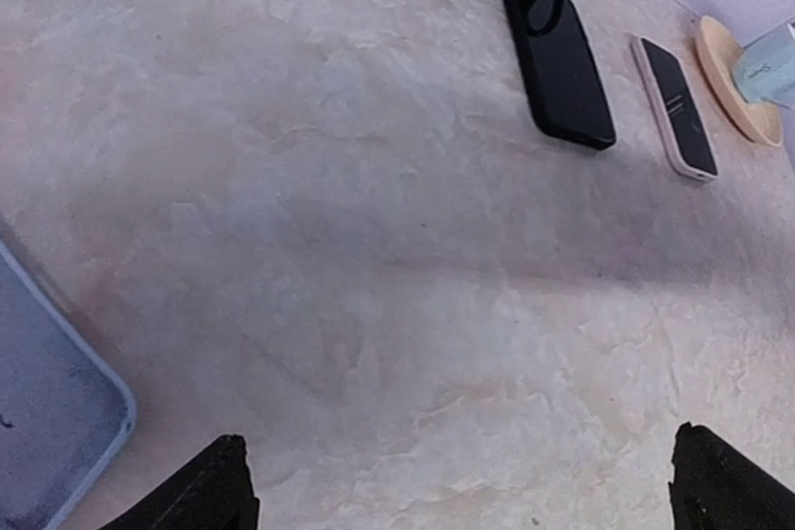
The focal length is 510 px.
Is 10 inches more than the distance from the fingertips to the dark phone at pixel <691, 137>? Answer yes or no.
No.

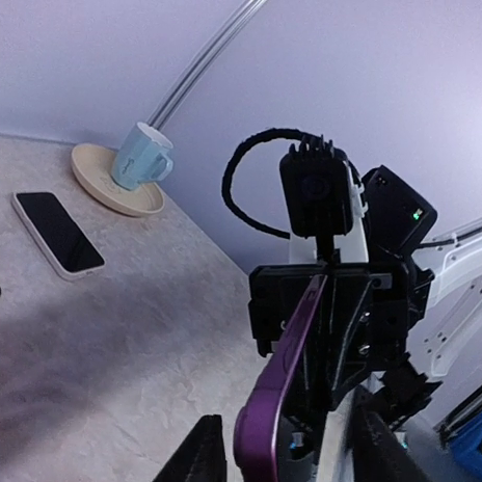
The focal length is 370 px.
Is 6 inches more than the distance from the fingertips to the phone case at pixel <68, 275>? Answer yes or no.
No.

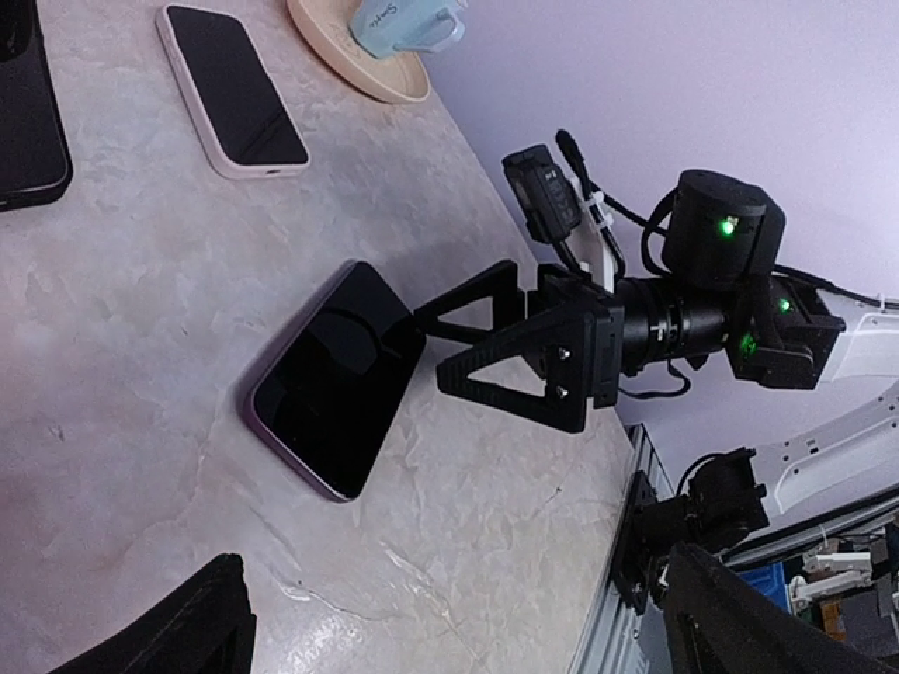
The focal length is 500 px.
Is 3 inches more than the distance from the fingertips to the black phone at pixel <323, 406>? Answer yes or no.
No.

